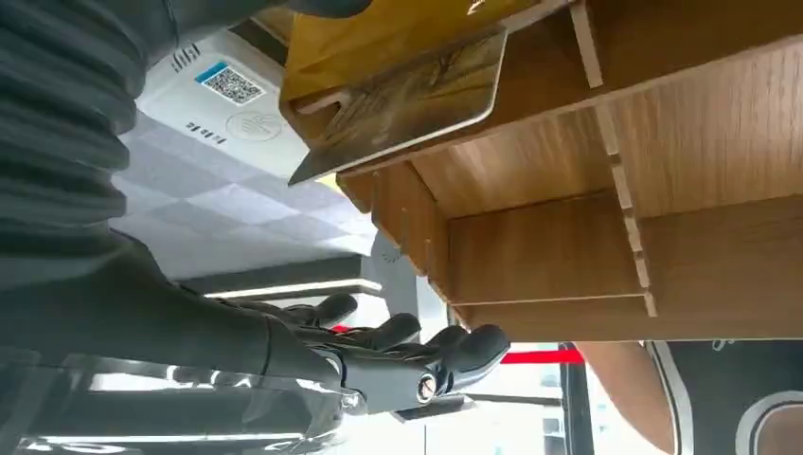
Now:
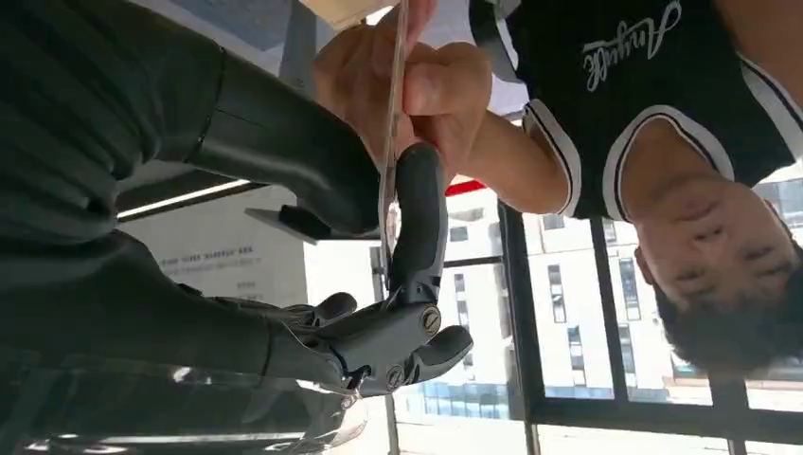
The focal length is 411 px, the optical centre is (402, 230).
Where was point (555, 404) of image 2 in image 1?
out of view
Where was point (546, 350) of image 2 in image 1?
out of view
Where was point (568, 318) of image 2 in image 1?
out of view
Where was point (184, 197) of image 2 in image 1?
[237, 294]
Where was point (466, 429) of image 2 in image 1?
out of view
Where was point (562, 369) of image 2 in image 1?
out of view
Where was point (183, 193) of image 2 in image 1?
[237, 290]
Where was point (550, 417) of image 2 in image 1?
out of view
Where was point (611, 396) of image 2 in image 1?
out of view
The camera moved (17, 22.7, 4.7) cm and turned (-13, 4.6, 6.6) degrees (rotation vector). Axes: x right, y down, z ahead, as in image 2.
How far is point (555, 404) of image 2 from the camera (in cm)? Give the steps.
In image 1: out of view, so can't triangulate
Depth ≈ 322.1 cm
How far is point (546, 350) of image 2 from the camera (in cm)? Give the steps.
In image 1: out of view, so can't triangulate
Depth ≈ 329.4 cm
